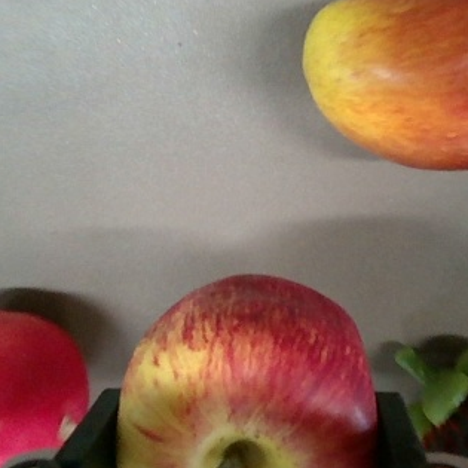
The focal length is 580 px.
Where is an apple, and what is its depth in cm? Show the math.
Position in the image: (247, 419)
Edges: (119, 421), (376, 421)
Apparent size = 376 - 119 = 257 px
True size ≈ 6.3 cm
Depth = focal length × true size / apparent size = 580 × 6.3 / 257 = 14.2 cm
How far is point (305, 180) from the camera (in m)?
0.225
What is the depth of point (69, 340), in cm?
22.7
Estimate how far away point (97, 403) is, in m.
0.146
